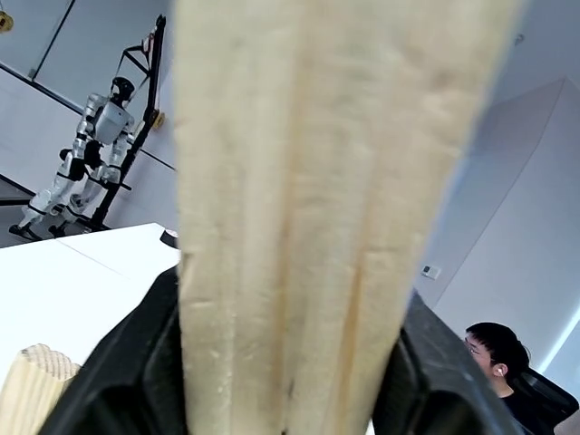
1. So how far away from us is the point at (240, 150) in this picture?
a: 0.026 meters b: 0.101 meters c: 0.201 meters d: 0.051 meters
d: 0.051 meters
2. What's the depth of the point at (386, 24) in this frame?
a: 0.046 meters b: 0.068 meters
a: 0.046 meters
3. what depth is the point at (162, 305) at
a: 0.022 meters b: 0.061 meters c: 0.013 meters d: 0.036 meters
b: 0.061 meters
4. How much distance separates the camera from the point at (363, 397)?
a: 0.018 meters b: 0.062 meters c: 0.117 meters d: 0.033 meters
b: 0.062 meters
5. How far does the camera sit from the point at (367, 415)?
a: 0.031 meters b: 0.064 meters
b: 0.064 meters
